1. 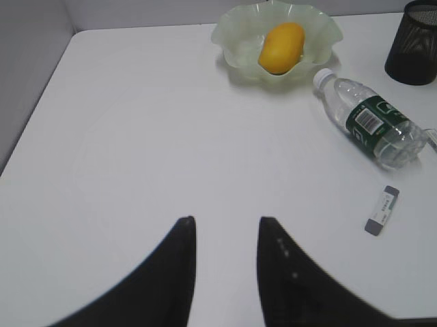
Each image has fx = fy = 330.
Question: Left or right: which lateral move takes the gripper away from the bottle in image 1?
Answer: left

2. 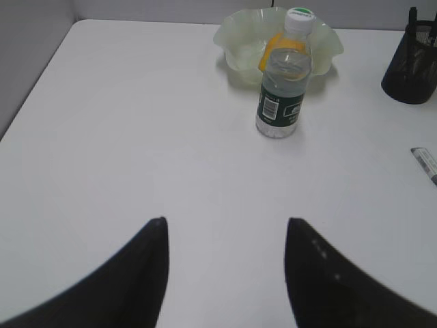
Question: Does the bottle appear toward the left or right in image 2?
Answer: right

